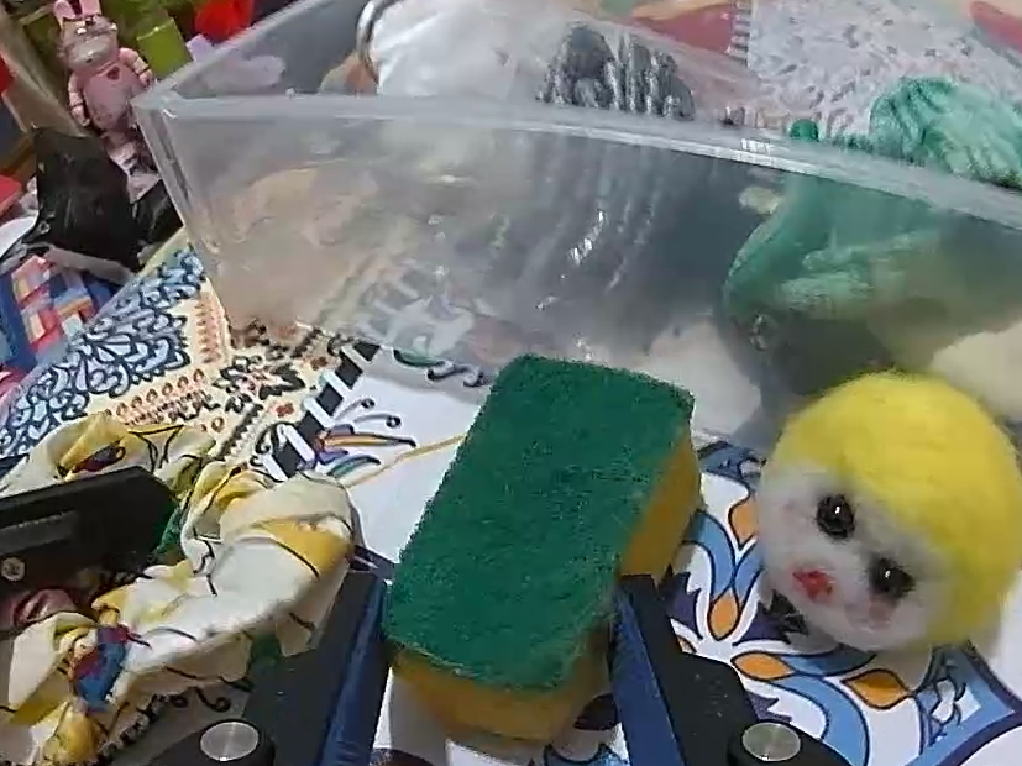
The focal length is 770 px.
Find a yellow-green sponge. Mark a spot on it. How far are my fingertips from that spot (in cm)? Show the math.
Where the fingertips would meet: pixel (497, 626), depth: about 12.9 cm
Yellow-green sponge: pixel (571, 483), depth: about 12.2 cm
Forward = object depth - fingertip depth = 12.2 - 12.9 = -0.7 cm
Right of the fingertips: about 1.2 cm
Down from the fingertips: about -2.6 cm
Total distance = sqrt(forward^2 + right^2 + down^2) = sqrt((-0.7)^2 + 1.2^2 + (-2.6)^2) = 2.9 cm
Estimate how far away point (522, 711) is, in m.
0.11
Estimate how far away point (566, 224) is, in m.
0.14
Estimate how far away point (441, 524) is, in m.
0.12
